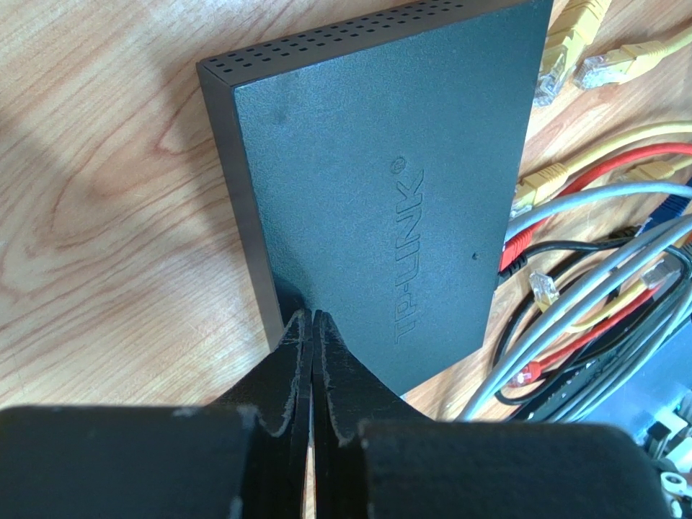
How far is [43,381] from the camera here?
140 mm

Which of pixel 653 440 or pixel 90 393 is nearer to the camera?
pixel 90 393

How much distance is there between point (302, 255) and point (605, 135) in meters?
0.188

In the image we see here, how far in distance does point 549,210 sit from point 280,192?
15.4 cm

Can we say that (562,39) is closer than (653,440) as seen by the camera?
Yes

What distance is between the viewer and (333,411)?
73 millimetres

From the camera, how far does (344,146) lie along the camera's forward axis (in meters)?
0.124

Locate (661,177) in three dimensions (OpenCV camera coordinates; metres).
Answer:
(0.177, -0.046, 0.275)

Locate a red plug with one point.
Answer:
[510, 256]

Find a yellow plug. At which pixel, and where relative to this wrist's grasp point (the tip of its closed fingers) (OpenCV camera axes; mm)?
(532, 192), offset (95, -51, 70)

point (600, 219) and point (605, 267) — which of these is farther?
point (600, 219)

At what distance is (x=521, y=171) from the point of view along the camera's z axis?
219 mm

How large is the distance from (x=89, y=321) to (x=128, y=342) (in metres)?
0.017

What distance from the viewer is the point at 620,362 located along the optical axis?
18.96 inches

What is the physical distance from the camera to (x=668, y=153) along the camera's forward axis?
287 millimetres

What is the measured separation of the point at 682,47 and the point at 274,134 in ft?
0.700

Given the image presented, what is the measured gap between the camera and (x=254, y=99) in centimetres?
10.3

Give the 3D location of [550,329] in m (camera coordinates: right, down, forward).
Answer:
(0.114, 0.039, 0.270)

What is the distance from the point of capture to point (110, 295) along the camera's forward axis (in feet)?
0.450
